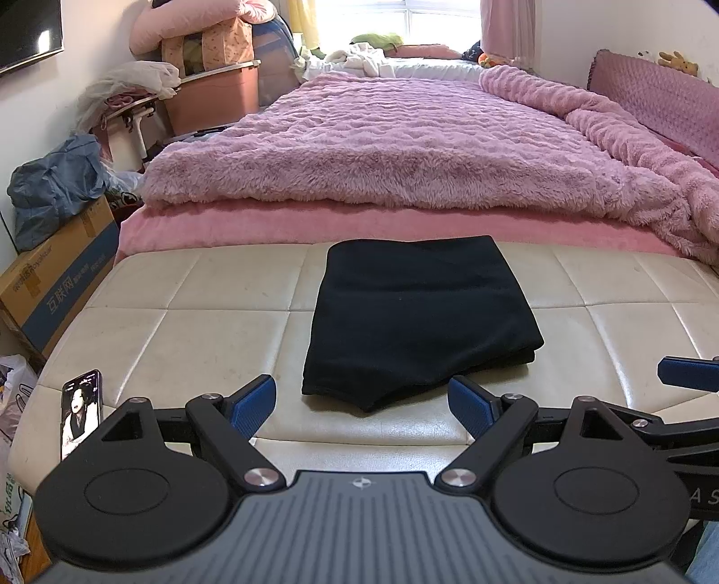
the storage bin seen at (215, 99) observed depth = 59.3 in
the black pants seen at (417, 314) depth value = 14.7 in
estimated 3D distance, the phone seen at (81, 406) to the pink fuzzy blanket seen at (404, 148) = 24.8 in
depth of the pink fuzzy blanket seen at (404, 148) = 21.3 in
farther from viewpoint the surface at (440, 415) vs the cream tufted bench seen at (188, 332) = the cream tufted bench seen at (188, 332)
depth of the phone seen at (81, 406) = 11.3 in
far object the surface at (490, 77) vs the surface at (463, 350) = the surface at (490, 77)
the cream tufted bench seen at (188, 332) to the black pants seen at (417, 314) straight line = 11.6 in
